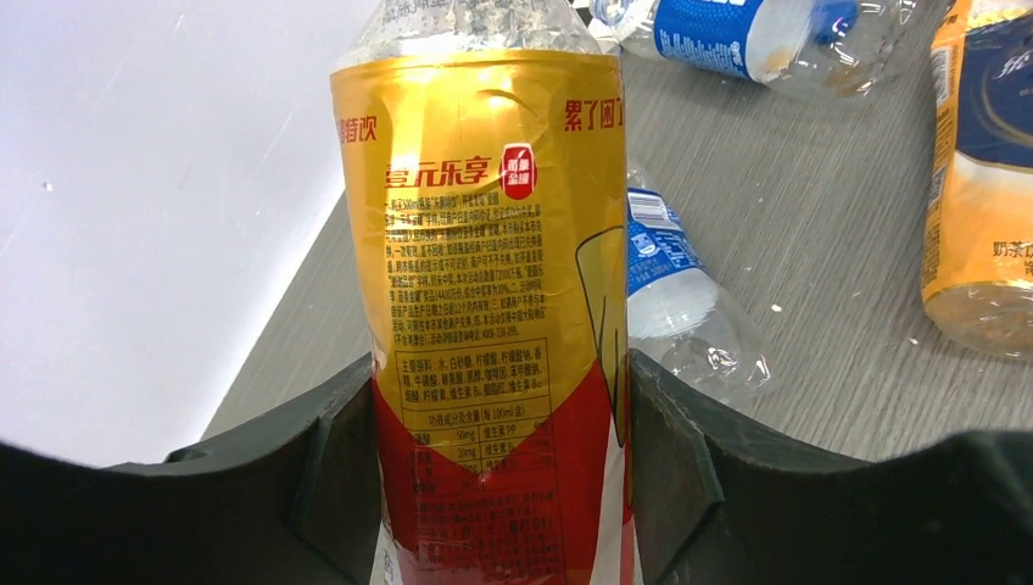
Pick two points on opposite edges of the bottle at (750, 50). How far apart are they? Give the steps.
Actual size ~ 18.4 cm
Opposite edges: (627, 50), (893, 50)
Size in pixels = 893 - 627 = 266 px
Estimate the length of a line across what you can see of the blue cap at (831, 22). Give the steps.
Actual size ~ 2.6 cm
Opposite edges: (811, 22), (855, 22)
Size in pixels = 855 - 811 = 44 px
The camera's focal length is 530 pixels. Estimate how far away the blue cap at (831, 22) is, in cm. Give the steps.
Distance from the camera = focal length * actual size / size in pixels = 530 * 2.6 / 44 = 31.3 cm
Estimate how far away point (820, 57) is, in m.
0.32
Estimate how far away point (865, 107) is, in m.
0.30
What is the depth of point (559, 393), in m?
0.10
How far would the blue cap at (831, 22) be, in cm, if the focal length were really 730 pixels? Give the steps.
Distance from the camera = focal length * actual size / size in pixels = 730 * 2.6 / 44 = 43.1 cm
